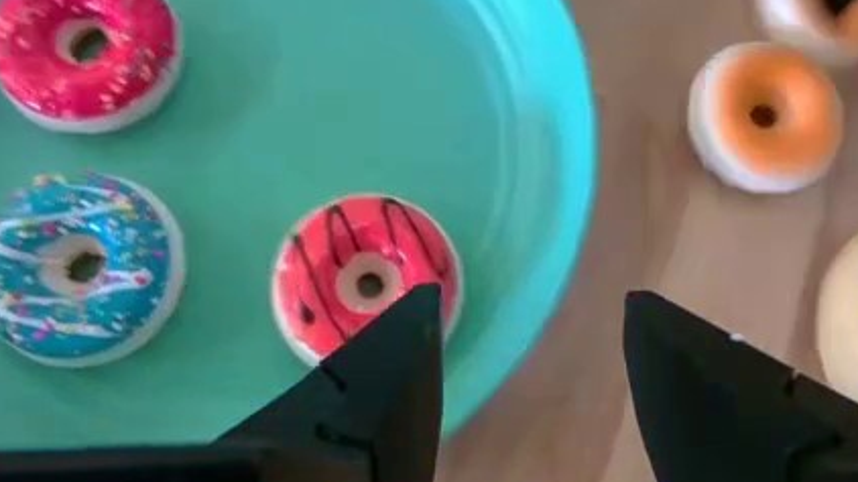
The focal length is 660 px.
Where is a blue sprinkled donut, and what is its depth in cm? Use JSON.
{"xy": [82, 247], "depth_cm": 16.6}
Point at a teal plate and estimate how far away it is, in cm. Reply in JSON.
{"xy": [385, 80], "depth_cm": 20.1}
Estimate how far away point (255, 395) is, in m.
0.17
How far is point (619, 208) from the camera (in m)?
0.20
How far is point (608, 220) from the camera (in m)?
0.20
